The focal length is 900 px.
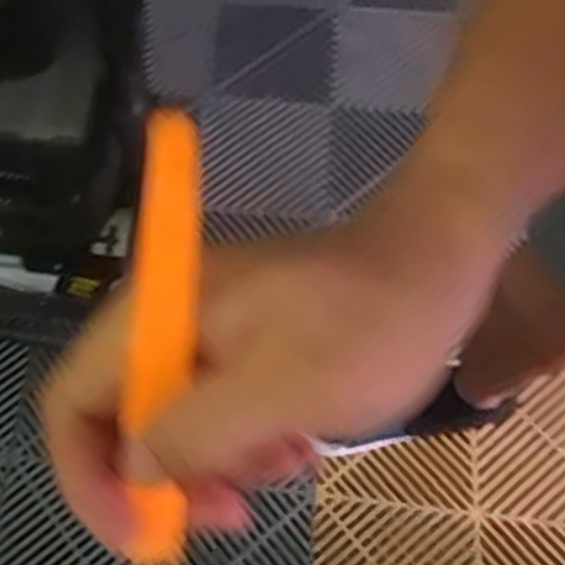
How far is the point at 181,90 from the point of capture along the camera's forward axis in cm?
138.9

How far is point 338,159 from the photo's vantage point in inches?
54.48

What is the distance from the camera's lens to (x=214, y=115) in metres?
1.398

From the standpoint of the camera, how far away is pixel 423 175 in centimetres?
28.1

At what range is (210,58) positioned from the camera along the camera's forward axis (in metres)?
1.419

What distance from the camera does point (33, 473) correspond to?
1155 mm

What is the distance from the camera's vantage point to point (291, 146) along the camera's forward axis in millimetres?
1395

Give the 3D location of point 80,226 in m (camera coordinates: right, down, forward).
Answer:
(-0.210, -0.058, 0.910)

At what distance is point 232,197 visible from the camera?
1.349 meters

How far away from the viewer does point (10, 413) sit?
117.1 cm

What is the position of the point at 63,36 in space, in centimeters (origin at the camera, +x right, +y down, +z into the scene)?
(-15.0, -16.9, 59.2)
